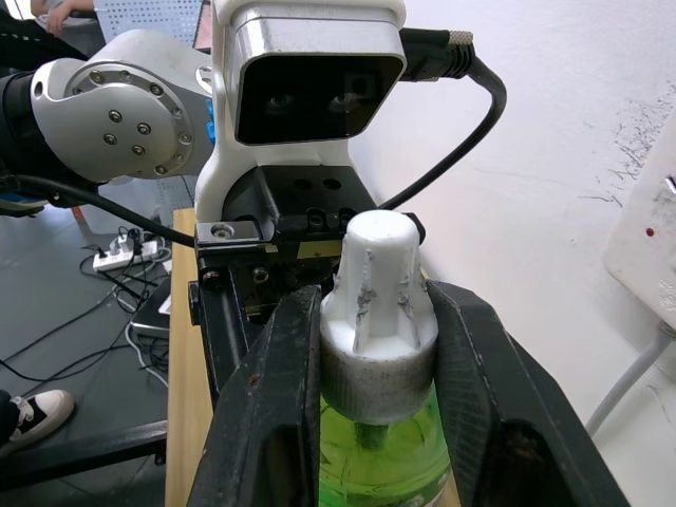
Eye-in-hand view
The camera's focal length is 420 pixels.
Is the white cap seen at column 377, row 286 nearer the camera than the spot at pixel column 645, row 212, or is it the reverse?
The white cap seen at column 377, row 286 is closest.

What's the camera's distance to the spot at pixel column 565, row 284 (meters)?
Its depth is about 0.306 m.

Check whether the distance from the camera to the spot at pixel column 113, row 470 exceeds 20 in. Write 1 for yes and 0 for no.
1

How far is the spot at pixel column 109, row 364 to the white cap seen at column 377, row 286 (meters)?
Roughly 1.108 m in a straight line.

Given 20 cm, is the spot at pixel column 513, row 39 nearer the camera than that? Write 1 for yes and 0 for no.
0

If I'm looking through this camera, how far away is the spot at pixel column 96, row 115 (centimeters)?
Depth: 17.8 cm.

